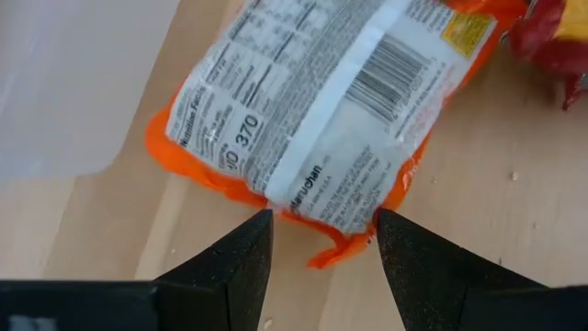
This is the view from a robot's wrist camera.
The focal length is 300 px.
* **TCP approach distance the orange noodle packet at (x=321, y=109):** 1.0 cm
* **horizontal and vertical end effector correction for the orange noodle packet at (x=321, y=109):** left: 0.1 cm, then up: 3.9 cm
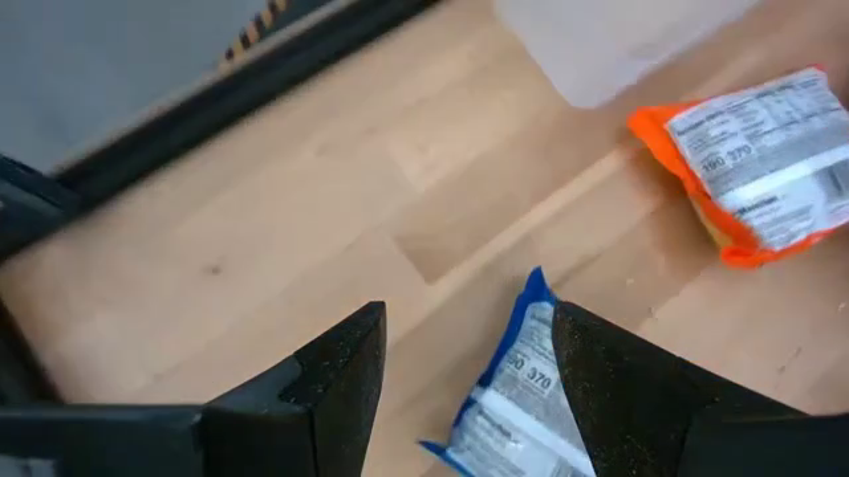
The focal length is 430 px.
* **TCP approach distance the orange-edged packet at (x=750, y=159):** 14.8 cm
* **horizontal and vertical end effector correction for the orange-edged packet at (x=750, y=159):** right: 17.3 cm, then up: 1.7 cm
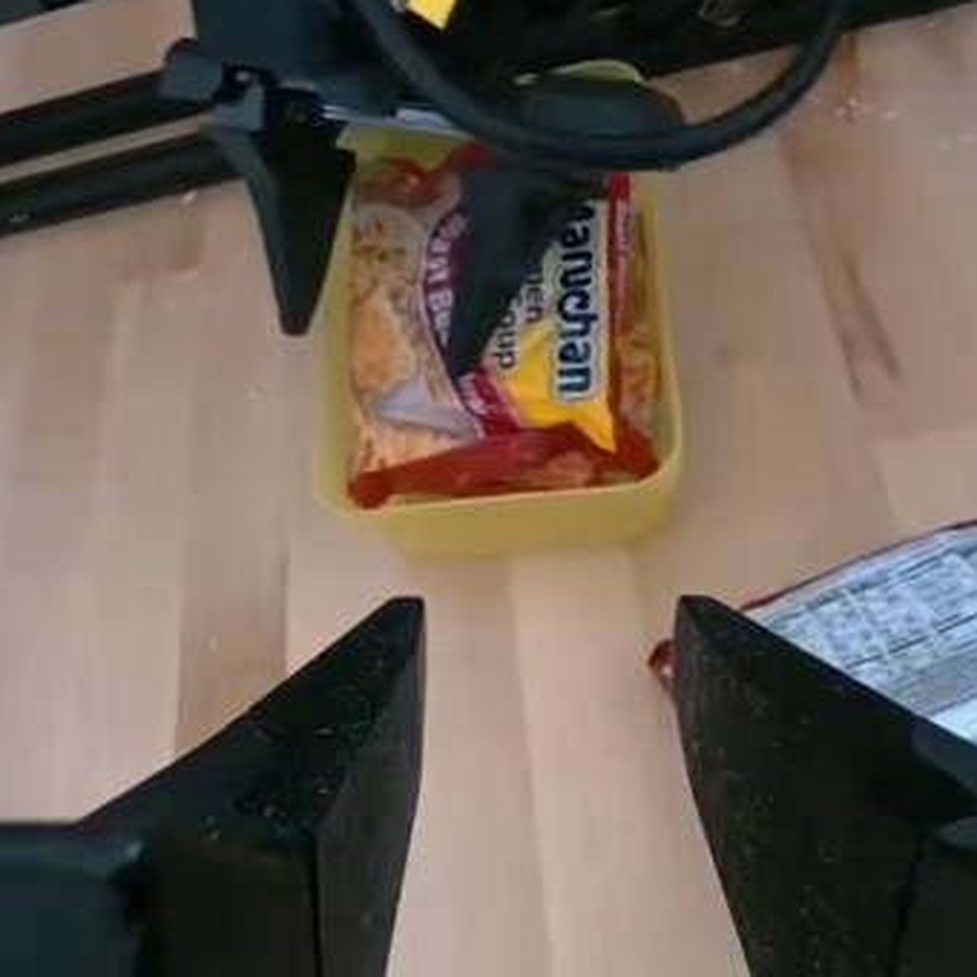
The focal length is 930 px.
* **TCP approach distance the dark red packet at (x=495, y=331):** 20.0 cm
